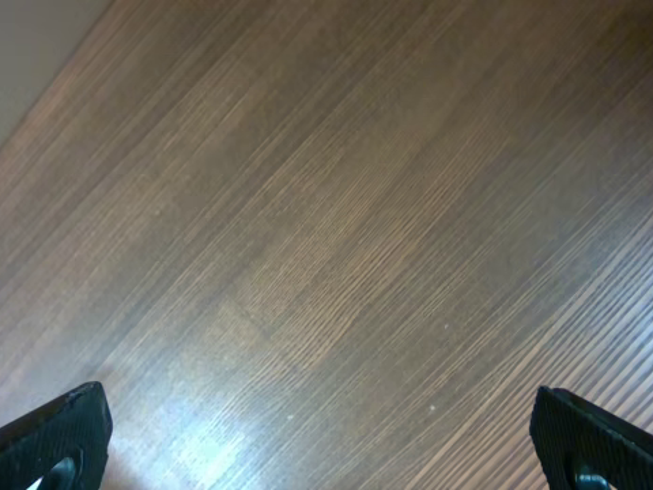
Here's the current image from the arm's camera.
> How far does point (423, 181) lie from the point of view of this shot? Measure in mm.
374 millimeters.
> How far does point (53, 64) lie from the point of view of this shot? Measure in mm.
432 millimeters.
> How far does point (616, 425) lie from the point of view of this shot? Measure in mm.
72 millimeters.
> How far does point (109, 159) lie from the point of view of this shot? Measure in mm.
430 millimeters.
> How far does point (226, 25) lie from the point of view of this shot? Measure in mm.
418 millimeters.
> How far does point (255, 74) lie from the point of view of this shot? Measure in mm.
409 millimeters.
